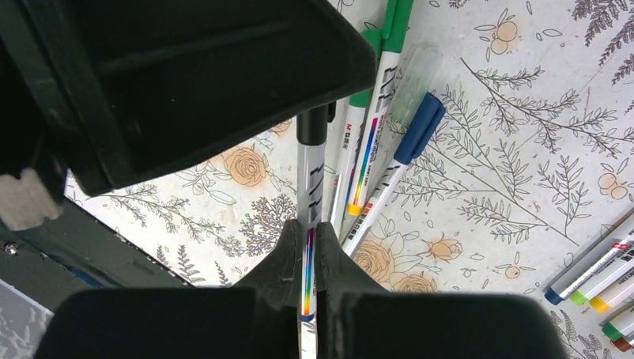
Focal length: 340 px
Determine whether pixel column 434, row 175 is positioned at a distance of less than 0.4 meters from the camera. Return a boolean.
True

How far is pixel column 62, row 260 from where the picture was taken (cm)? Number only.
28.4

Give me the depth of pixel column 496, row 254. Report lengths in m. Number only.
0.223

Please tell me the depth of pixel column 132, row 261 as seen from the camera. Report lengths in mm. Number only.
274

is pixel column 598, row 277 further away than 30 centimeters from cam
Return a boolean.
False

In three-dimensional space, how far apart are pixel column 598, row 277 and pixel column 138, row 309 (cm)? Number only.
26.4

